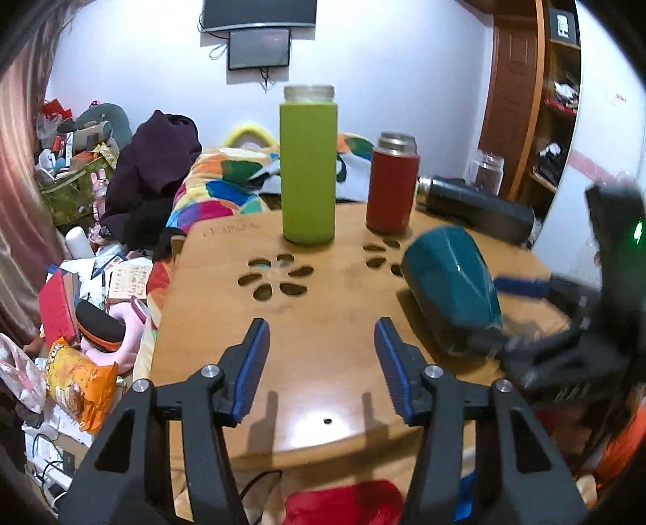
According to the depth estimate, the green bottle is 20.6 cm from the camera.
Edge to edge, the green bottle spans 6.0 cm.
